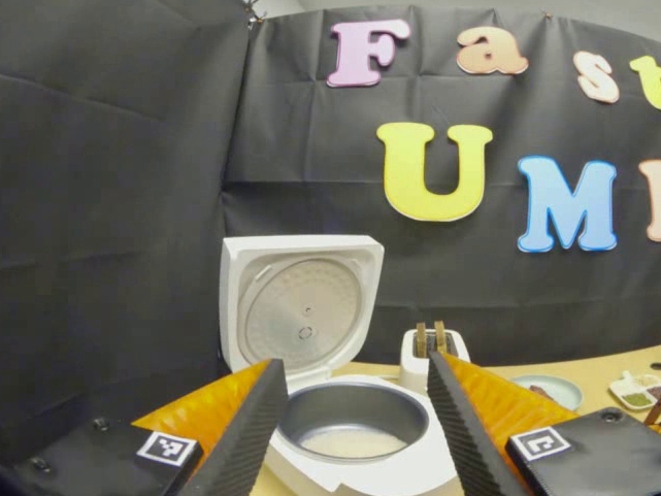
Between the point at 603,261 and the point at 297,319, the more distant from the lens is the point at 603,261.
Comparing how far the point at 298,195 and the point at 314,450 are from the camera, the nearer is the point at 314,450.
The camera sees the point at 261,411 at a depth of 11.8 cm.
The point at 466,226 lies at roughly 91.2 cm from the camera.
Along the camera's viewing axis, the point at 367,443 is 49.0 cm out.
